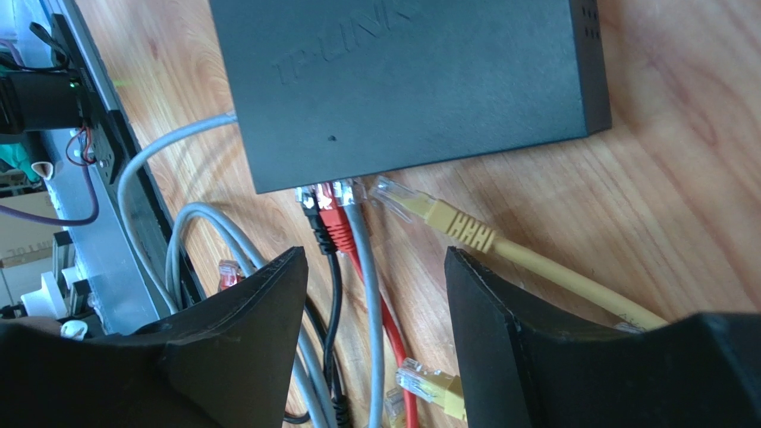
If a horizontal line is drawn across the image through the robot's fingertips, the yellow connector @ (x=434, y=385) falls below it.
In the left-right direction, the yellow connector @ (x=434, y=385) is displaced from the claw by 2.4 centimeters right.
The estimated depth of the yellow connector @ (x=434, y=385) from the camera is 15.0 centimeters.
